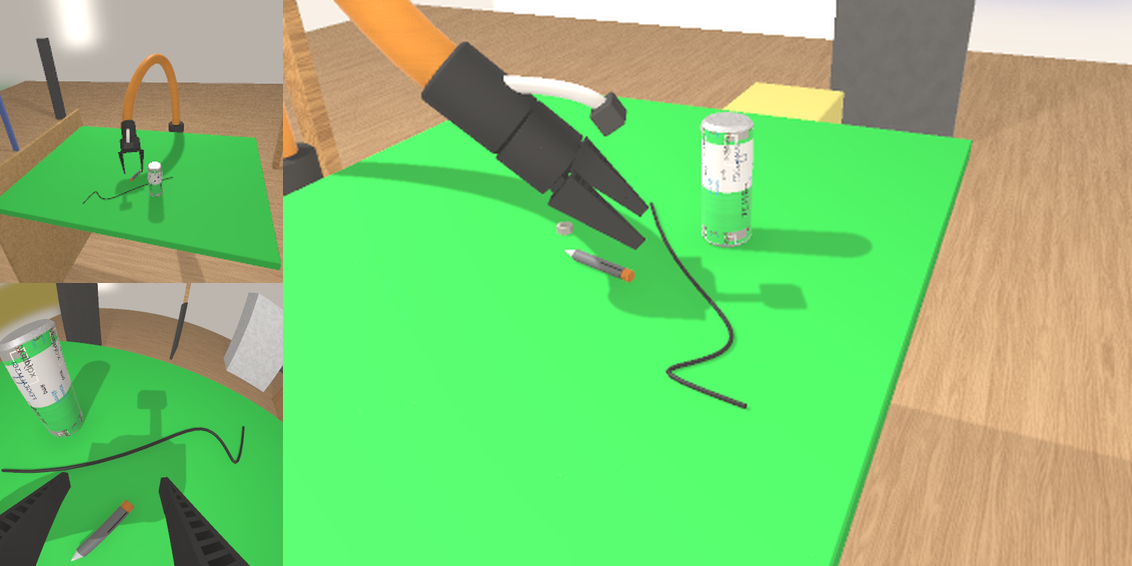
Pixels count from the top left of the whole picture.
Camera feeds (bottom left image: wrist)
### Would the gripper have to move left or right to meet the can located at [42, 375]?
Left

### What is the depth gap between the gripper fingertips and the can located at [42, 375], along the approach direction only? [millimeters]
16 millimeters

